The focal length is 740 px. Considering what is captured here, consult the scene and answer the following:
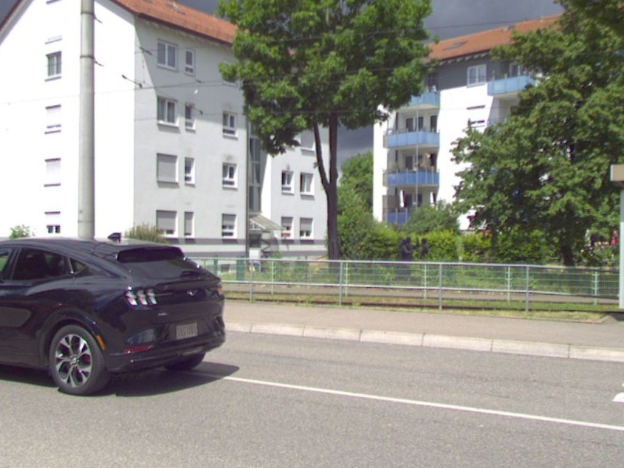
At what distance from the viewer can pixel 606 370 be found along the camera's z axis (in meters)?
9.11

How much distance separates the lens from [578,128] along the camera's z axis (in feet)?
95.7

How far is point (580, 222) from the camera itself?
25.2m

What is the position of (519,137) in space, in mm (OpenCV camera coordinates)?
(6791, -3083, 24971)

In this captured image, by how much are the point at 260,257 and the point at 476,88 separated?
20.2 metres

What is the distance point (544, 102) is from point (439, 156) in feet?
81.5

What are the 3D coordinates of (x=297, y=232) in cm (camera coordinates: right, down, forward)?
(-91, -7, 4477)

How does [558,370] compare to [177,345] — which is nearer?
[177,345]

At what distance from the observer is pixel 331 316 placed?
13339 mm

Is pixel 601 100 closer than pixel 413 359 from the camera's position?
No

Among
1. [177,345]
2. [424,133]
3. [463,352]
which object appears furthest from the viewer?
[424,133]

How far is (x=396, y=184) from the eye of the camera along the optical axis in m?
52.6

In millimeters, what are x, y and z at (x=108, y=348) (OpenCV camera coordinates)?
(-1986, 1081, 7020)

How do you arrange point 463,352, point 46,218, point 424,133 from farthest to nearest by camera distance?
point 424,133
point 46,218
point 463,352

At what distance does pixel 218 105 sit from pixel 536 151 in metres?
19.0

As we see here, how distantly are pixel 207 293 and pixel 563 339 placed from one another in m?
5.82

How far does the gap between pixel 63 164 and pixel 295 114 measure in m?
16.0

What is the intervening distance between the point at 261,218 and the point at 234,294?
1406 inches

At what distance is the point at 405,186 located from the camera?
52.1 m

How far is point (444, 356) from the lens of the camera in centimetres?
995

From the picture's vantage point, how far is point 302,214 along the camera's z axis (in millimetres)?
45201

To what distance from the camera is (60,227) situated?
37.1 metres

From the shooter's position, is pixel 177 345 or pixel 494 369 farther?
pixel 494 369
